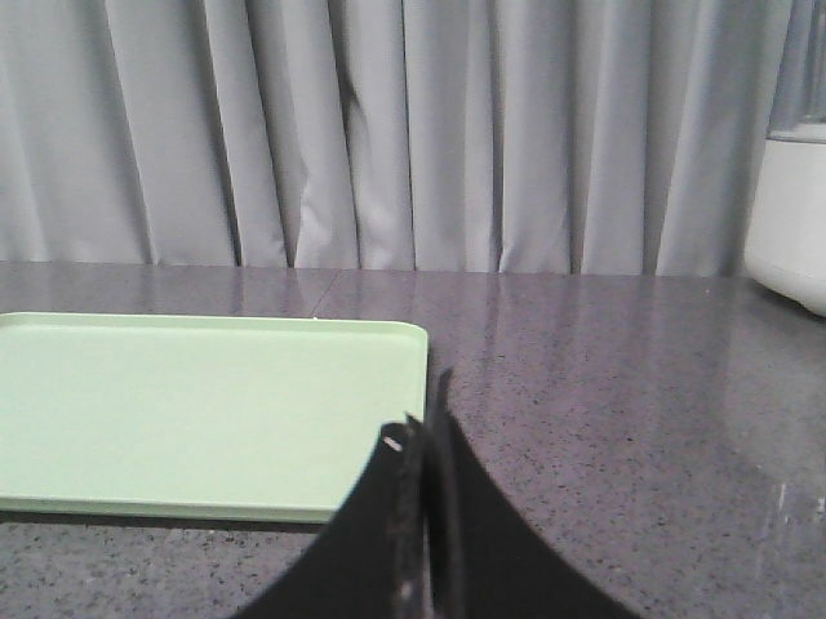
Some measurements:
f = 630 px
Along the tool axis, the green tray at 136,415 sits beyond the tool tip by 24 cm.
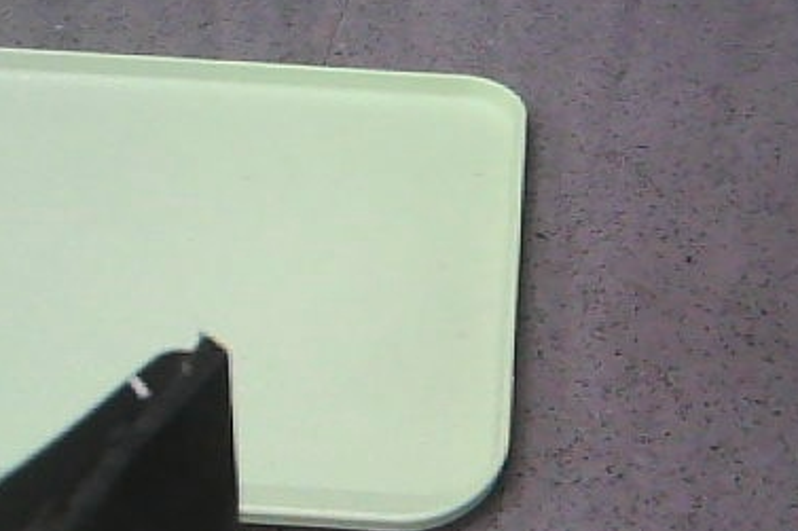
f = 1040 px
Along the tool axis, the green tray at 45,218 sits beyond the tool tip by 31 cm.
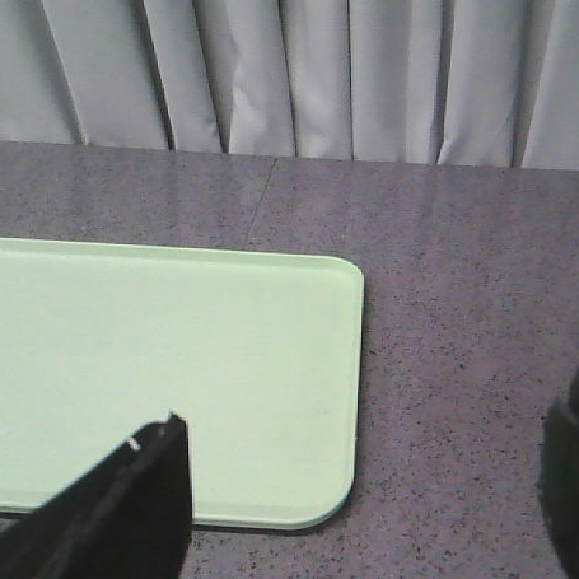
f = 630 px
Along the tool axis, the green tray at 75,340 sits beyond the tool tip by 31 cm.
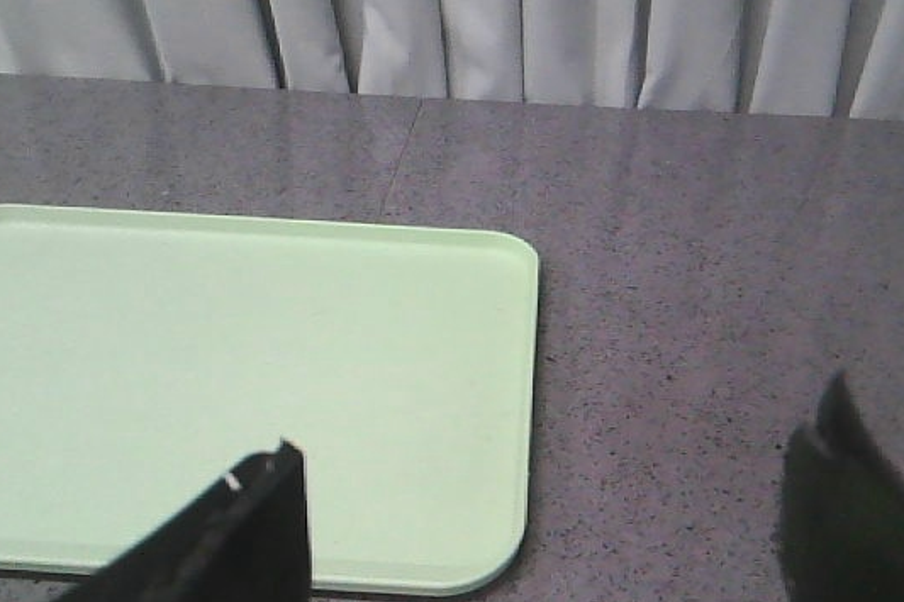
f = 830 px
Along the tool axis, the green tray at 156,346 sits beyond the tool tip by 31 cm.
